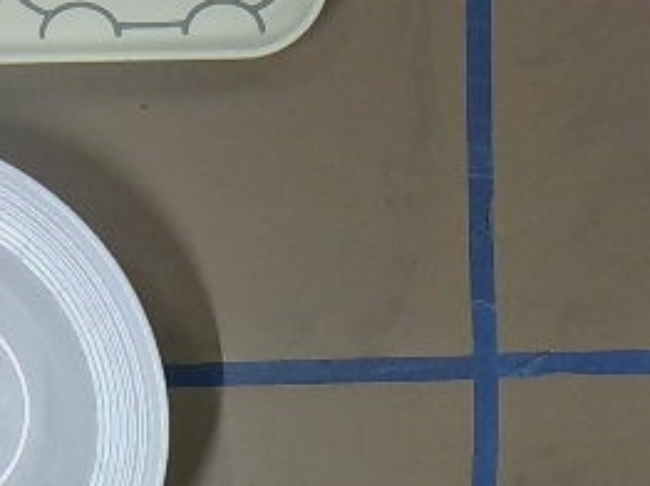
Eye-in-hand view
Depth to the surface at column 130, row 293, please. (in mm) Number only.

434

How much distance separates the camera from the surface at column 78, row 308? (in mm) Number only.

439

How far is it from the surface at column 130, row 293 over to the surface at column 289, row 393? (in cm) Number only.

8

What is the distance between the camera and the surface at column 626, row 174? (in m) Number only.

0.46

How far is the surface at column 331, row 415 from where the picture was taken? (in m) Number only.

0.47

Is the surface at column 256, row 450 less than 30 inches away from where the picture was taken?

yep

